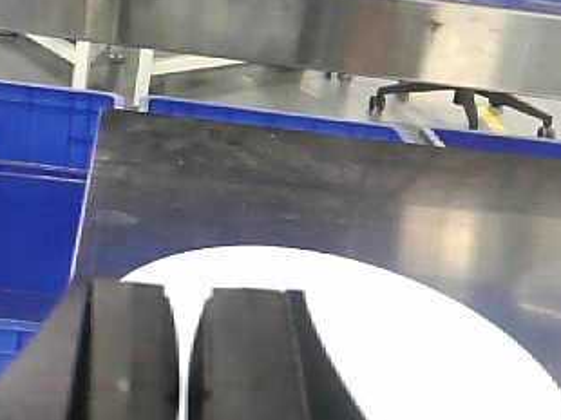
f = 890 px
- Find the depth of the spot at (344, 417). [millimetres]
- 93mm.
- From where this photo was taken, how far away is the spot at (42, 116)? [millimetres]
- 1272mm.
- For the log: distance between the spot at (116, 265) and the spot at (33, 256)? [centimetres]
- 76.9cm.
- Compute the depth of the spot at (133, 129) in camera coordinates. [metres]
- 0.599m.
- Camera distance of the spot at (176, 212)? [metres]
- 0.492m.
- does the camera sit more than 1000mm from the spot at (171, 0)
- No.
